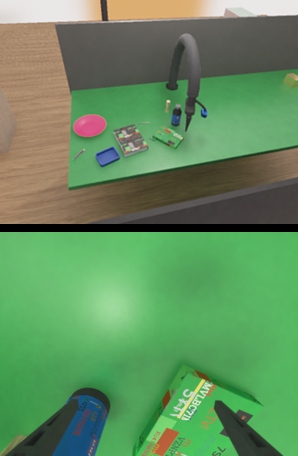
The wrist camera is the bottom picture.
> Which object has the greater depth, pixel [6, 306] or pixel [150, 455]? Answer in JSON.
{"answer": "pixel [150, 455]"}
> If you measured straight from pixel [150, 455] to the box at [193, 417] with a ruler, what would you get? Measure in centimetres. Roughly is fine. Answer in JSON.
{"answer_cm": 8}
> How far does the camera sit from pixel [35, 361]? Measure in centimetres. Roughly is fine. Answer in JSON.
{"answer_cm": 17}
> distance from pixel [173, 273] to pixel [134, 360]? Measure in centimetres. Roughly is fine. Answer in JSON.
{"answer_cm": 10}
